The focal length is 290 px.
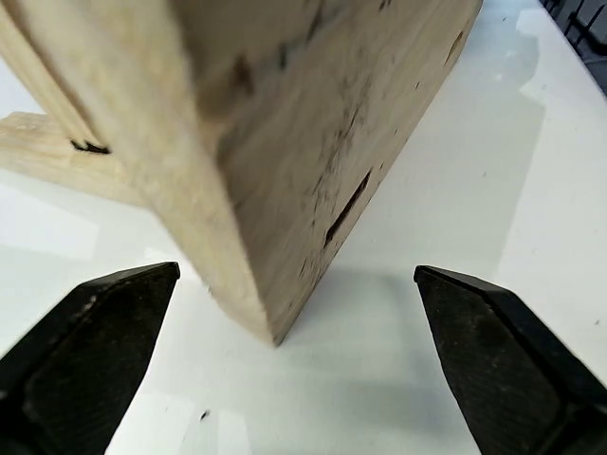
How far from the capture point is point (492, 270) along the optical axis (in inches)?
5.03

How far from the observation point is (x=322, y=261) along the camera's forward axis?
114 mm

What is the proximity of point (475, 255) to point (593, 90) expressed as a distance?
16.8 centimetres

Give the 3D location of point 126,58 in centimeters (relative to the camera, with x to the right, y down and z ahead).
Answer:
(-2.5, -2.7, 4.1)

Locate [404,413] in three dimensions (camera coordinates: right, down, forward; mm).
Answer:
(35, 57, 99)

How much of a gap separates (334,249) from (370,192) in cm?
3.9

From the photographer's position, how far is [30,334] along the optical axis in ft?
0.176

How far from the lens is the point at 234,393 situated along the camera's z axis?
105 mm

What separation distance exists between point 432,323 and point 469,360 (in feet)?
0.060

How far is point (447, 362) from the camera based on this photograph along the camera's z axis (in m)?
0.079

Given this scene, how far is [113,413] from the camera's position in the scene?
6.6 centimetres

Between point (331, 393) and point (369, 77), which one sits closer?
point (369, 77)

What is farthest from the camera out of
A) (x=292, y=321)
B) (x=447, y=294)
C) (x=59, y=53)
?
(x=292, y=321)

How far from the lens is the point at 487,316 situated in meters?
0.064

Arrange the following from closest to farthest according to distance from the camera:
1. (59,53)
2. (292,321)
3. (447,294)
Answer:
(59,53) < (447,294) < (292,321)

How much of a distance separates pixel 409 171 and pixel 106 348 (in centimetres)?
15.3

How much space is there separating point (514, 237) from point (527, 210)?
0.054 ft

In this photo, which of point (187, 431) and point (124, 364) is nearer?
point (124, 364)

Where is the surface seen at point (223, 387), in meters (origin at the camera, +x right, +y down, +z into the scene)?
(-0.030, 0.051, 0.106)

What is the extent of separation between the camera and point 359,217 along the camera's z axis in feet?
0.469

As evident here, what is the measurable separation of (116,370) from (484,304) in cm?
8.6

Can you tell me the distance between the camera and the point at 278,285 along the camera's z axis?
8.0 centimetres

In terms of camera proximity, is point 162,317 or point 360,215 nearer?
point 162,317
